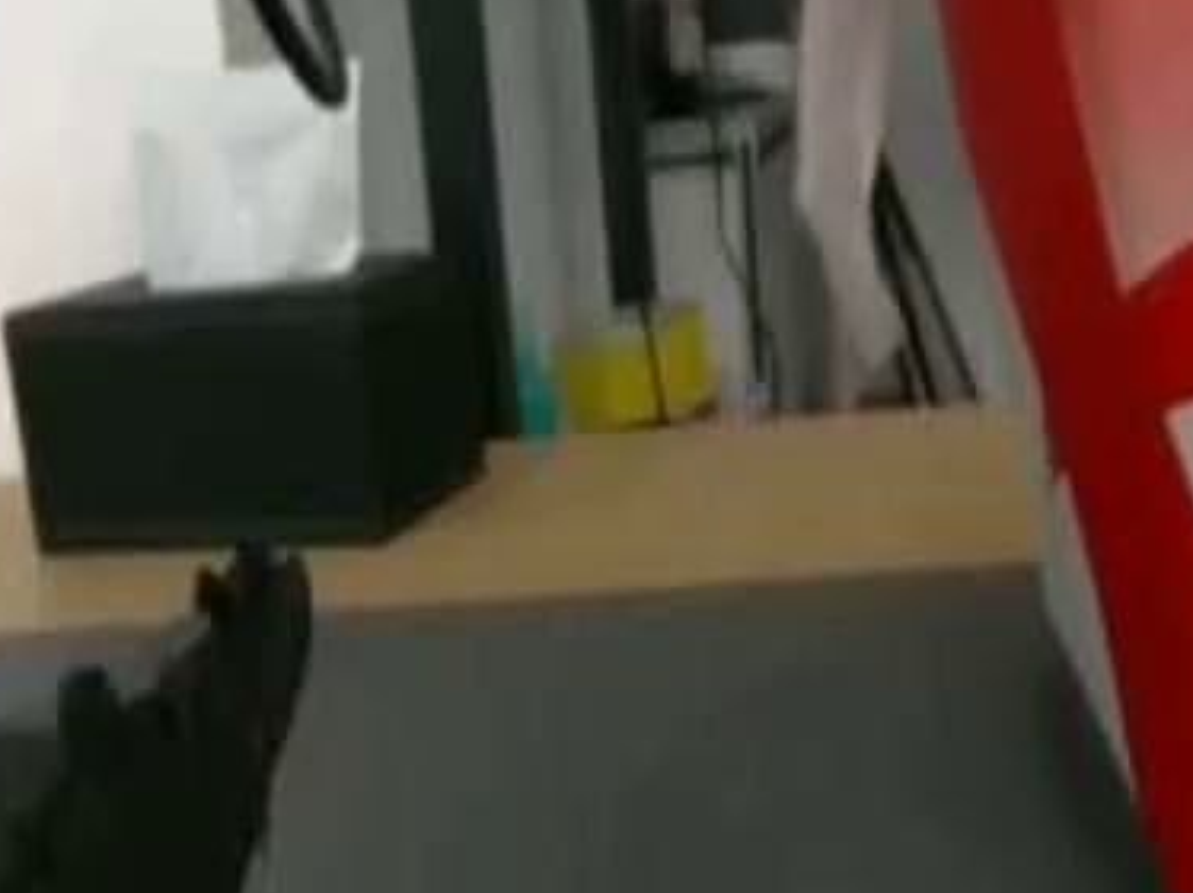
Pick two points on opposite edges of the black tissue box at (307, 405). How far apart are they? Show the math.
Real size ~ 22.9 cm
Edges: (21, 430), (476, 391)
Size in the image = sqrt((476 - 21)**2 + (430 - 391)**2) = 457 px
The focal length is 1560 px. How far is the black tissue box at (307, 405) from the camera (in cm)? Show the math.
Distance = focal length * real size / size in the image = 1560 * 22.9 / 457 = 78.2 cm
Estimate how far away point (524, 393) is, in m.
1.148
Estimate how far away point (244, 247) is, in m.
0.822
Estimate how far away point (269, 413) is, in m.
0.765
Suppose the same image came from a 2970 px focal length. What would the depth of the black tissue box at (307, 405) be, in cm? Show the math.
Distance = focal length * real size / size in the image = 2970 * 22.9 / 457 = 148.8 cm
